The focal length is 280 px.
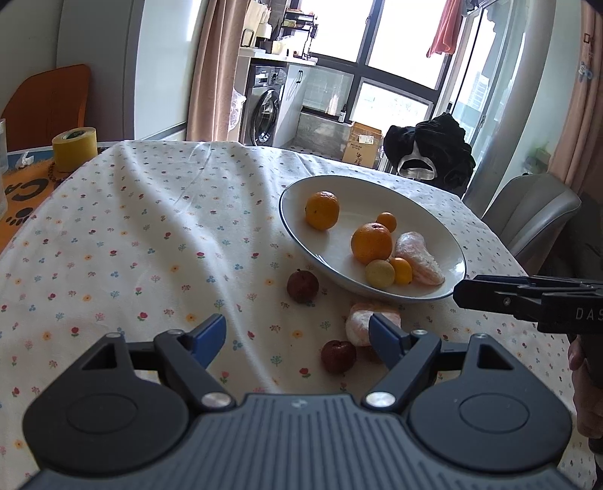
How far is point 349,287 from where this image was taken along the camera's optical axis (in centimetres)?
21.8

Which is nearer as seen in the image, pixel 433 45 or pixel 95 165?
pixel 95 165

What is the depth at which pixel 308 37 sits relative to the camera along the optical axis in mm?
2078

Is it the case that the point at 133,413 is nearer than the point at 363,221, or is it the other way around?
the point at 133,413

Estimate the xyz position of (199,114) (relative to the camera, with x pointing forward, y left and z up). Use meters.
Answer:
(1.042, 0.421, 0.584)

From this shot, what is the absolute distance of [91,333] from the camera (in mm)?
153

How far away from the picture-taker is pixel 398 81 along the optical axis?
86.84 inches

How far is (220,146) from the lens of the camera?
0.458 metres

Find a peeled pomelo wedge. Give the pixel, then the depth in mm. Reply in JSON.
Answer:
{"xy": [420, 257], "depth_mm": 262}

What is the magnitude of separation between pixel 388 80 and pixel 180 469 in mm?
2900

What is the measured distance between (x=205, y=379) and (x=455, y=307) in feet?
0.908

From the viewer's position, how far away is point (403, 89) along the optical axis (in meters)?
2.235

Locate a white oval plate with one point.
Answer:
[302,230]

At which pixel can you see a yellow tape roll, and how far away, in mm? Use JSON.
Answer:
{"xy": [74, 148], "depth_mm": 300}

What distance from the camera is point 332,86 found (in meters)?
2.460

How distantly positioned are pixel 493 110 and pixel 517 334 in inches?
58.30

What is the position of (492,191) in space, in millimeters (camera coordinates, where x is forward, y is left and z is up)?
(1098, -939, 291)

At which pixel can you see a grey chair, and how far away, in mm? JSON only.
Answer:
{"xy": [528, 215], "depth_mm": 873}

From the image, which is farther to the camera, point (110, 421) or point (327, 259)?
point (327, 259)

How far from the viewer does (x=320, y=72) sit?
238.8 cm

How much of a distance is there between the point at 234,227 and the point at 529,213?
1190 millimetres

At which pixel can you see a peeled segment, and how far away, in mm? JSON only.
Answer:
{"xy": [360, 327], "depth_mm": 190}
